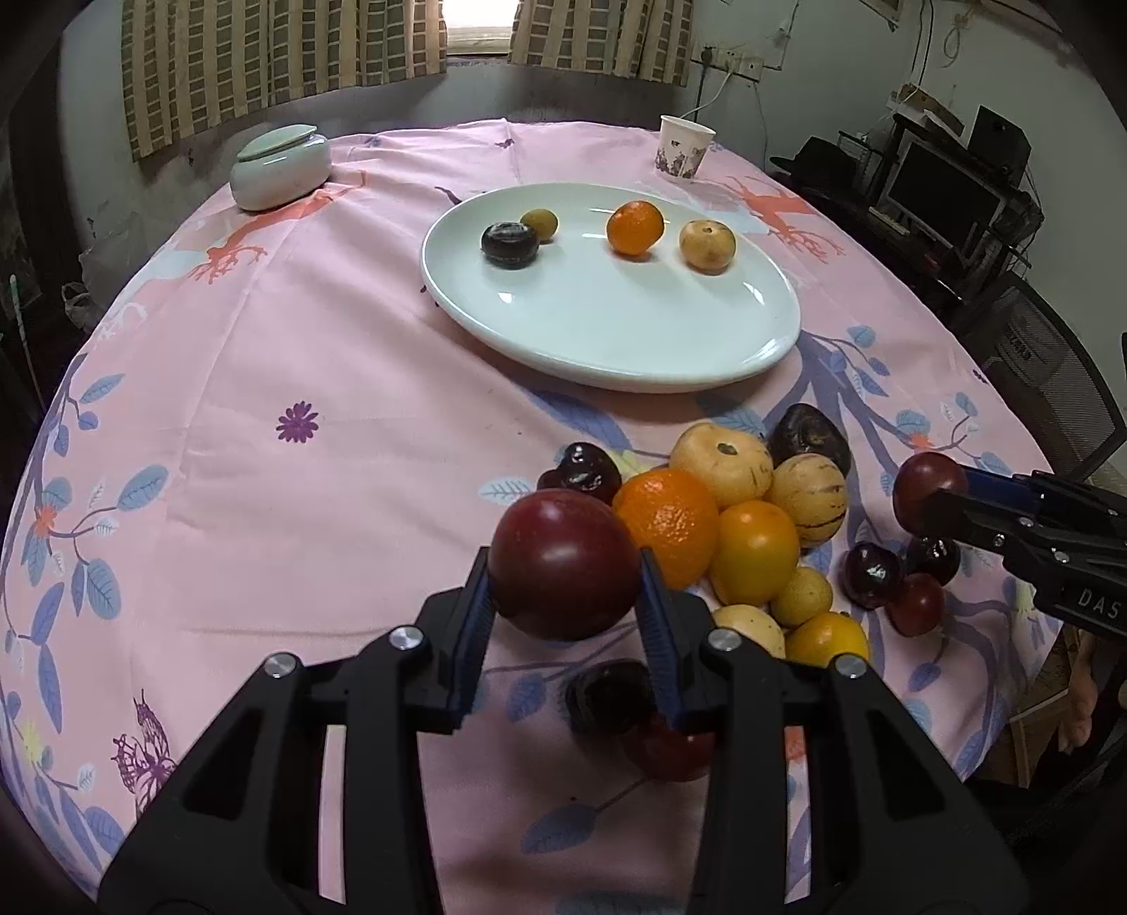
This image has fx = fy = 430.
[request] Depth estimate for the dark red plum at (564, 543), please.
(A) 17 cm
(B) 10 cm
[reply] (B)
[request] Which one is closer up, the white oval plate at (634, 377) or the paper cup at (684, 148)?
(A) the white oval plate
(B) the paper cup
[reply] (A)
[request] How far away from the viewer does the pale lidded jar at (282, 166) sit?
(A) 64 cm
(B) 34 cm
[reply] (B)
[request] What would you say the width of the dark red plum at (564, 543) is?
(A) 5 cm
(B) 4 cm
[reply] (B)
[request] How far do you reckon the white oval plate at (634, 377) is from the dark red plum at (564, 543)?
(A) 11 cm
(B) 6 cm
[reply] (A)
